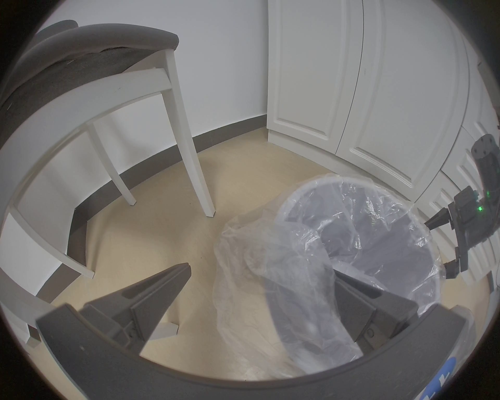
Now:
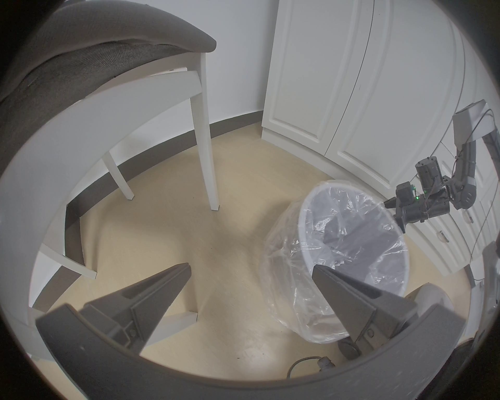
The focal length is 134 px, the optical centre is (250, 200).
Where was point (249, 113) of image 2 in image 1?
[255, 117]
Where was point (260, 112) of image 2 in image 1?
[265, 115]
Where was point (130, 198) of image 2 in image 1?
[132, 204]
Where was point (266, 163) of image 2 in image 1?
[271, 166]
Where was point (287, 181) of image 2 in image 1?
[293, 184]
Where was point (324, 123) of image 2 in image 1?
[332, 118]
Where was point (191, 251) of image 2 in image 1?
[180, 259]
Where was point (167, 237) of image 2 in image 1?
[160, 243]
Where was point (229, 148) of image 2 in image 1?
[233, 153]
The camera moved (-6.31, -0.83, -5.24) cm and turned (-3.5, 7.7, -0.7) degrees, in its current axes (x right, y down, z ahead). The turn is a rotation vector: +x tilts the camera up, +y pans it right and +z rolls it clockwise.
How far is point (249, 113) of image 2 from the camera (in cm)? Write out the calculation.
Same point in image 1: (255, 117)
Lens distortion: too large to triangulate
Estimated depth ≈ 87.1 cm
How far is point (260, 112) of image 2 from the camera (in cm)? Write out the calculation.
Same point in image 1: (265, 115)
Lens distortion: too large to triangulate
Estimated depth ≈ 94.2 cm
